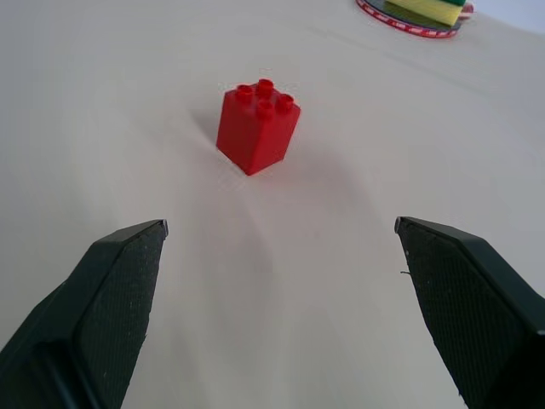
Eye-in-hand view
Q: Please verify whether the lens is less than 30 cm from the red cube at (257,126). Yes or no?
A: yes
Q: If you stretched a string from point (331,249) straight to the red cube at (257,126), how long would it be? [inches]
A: Looks like 3.0 in.
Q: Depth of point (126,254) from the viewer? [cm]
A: Approximately 7.5 cm.
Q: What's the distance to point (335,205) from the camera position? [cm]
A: The camera is 20.0 cm from point (335,205).
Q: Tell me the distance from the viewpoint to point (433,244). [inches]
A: The camera is 3.2 in from point (433,244).
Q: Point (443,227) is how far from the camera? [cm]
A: 8.7 cm from the camera.
